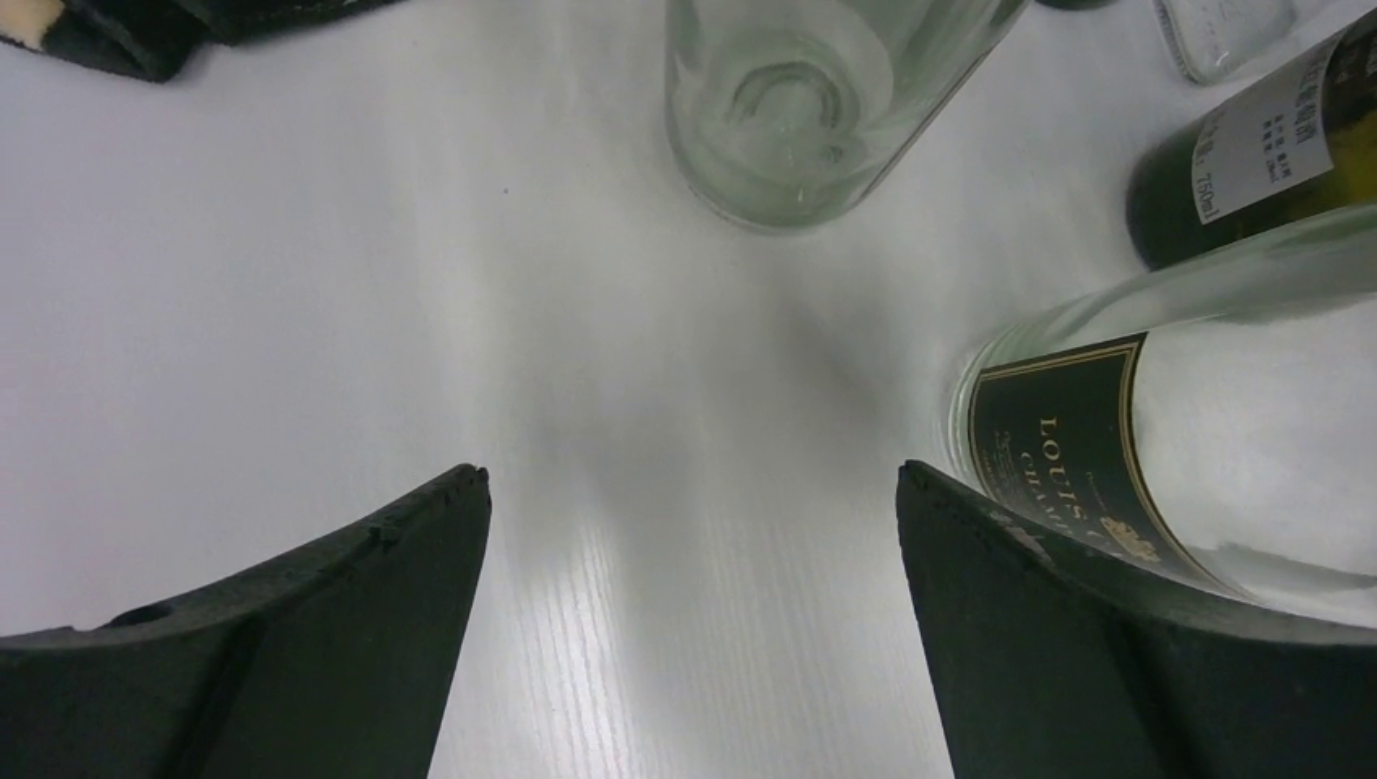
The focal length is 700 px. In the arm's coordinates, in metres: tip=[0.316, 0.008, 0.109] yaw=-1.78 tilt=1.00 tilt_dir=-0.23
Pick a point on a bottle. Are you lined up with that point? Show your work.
Bottle: at (1269, 163)
Going straight down, the gripper lands at: (688, 477)
Error right in the image ≈ 0.167 m
Error up in the image ≈ 0.087 m
Image right, in the arm's axes = (cos(yaw), sin(yaw)) = (cos(-1.78), sin(-1.78)) = (-0.208, -0.978)
Image up, in the arm's axes = (-sin(yaw), cos(yaw)) = (0.978, -0.208)
Move = error right × image right + error up × image up = 0.167 × (-0.208, -0.978) + 0.087 × (0.978, -0.208) = (0.050, -0.181) m
New position = tip + move = (0.316, 0.008) + (0.050, -0.181) = (0.366, -0.173) m
Distance to move = √(0.050² + (-0.181)²) = 0.188 m
Lined up (within 0.02 m)? 0.188 ≥ 0.02, so no
